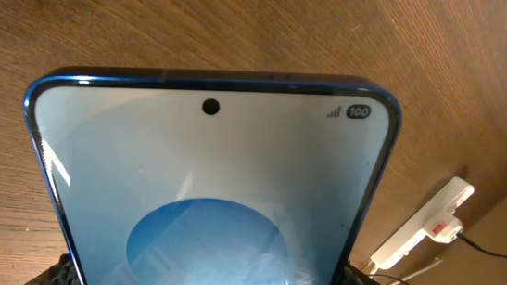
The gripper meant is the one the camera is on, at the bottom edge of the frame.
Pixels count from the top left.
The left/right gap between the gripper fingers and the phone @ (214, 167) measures 0.1 cm right.
